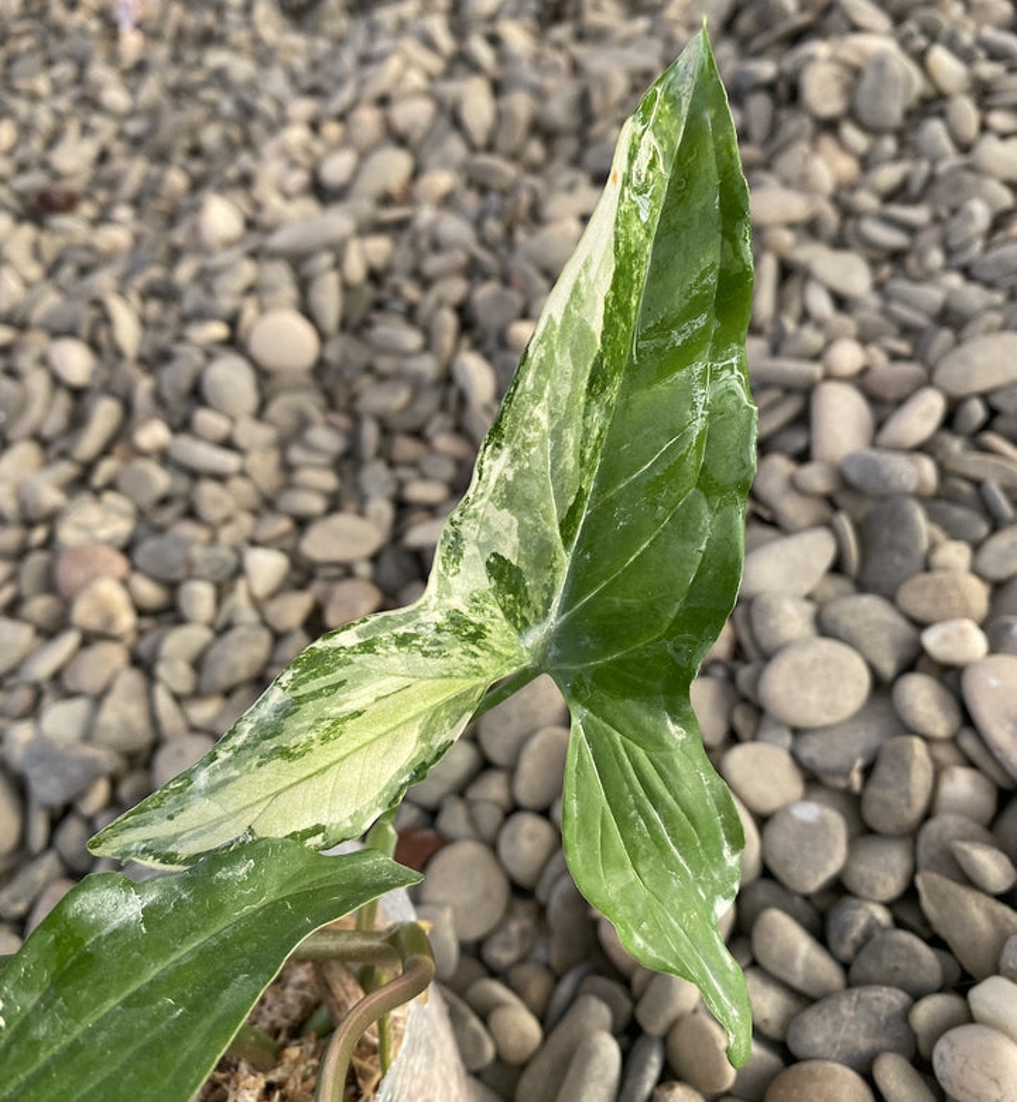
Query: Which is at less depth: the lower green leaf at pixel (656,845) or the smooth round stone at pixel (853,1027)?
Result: the lower green leaf
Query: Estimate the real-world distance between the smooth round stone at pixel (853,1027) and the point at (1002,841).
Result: 2.4 in
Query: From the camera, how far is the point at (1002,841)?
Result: 15.4 in
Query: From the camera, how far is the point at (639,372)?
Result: 11.2 in
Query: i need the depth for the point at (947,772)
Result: 15.9 in
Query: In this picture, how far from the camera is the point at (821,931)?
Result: 15.7 in
